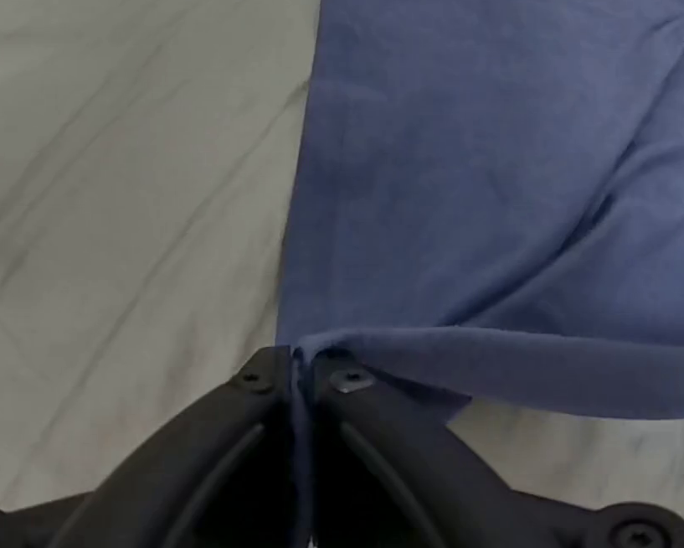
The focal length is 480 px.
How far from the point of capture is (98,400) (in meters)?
0.168

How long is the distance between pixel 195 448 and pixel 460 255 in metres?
0.159

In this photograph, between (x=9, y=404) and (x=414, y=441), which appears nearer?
(x=414, y=441)

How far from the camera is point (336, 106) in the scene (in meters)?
0.234

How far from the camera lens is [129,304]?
18.3 cm

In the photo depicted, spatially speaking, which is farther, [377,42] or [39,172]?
[377,42]

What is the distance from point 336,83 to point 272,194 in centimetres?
7.7

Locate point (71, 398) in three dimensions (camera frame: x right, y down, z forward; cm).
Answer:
(-10.2, 5.4, 16.6)

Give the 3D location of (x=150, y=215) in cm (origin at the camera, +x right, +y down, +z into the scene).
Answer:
(-8.5, -2.3, 19.9)

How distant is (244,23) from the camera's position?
0.248 meters

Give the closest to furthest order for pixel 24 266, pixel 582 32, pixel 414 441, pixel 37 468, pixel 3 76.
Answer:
pixel 414 441, pixel 37 468, pixel 24 266, pixel 3 76, pixel 582 32

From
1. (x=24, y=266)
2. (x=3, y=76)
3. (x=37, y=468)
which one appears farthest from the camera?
(x=3, y=76)

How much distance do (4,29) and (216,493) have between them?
0.306 m

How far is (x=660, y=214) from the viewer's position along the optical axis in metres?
0.239

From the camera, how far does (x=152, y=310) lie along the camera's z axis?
0.605ft

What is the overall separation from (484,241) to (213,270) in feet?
0.398

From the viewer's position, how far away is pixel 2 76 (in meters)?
0.209

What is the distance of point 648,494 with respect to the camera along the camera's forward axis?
18.9cm

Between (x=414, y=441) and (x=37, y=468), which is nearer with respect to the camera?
(x=414, y=441)

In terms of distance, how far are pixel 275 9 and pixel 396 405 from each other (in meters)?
0.254

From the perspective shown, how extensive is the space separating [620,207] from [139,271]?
243 millimetres

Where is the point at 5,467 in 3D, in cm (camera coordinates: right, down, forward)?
(-12.7, 8.5, 15.1)

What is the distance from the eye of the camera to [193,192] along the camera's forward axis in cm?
20.6
